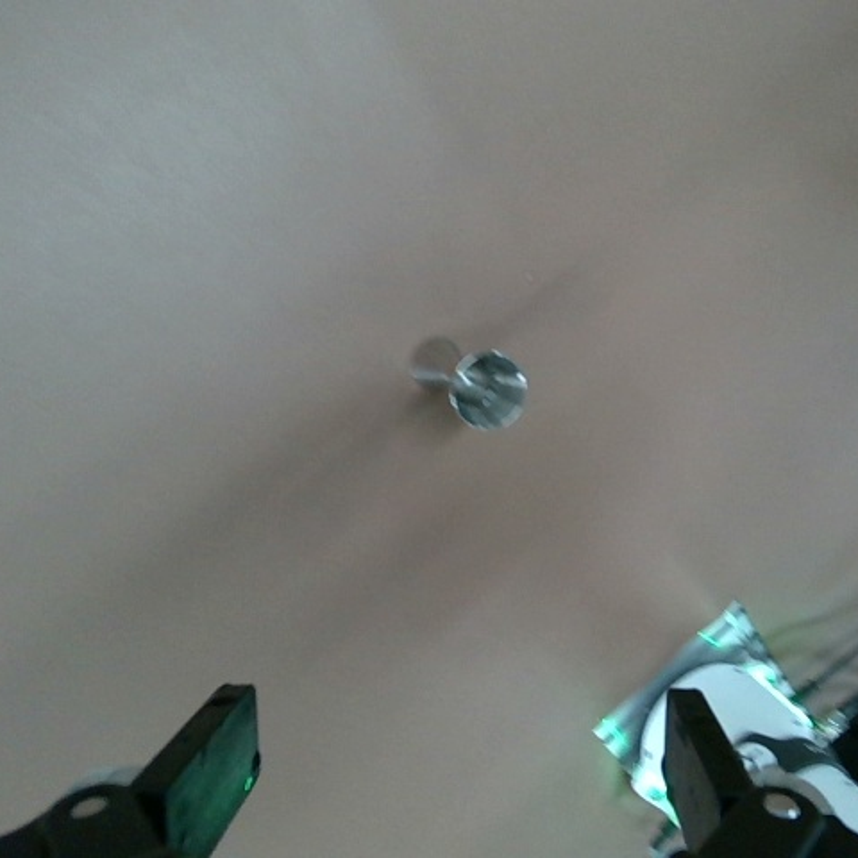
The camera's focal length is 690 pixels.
Looking down the gripper's axis, the fingertips are behind the measuring cup seen at <487, 385> by 0.266 metres.
